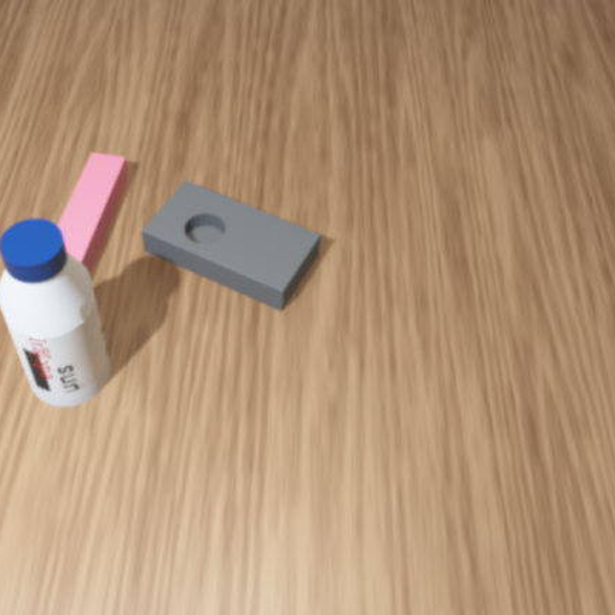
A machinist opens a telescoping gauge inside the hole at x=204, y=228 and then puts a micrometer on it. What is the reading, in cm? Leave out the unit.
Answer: 2.6
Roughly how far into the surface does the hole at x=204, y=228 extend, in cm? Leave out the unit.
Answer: 1.2
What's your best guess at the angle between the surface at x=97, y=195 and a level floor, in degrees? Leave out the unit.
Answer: 0
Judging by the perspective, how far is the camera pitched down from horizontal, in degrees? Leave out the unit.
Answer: 53
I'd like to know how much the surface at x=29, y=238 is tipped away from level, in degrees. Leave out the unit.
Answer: 0
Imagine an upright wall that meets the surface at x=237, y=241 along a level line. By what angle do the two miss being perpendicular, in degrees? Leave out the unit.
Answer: 0
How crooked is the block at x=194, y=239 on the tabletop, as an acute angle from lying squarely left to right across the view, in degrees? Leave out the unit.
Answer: 26
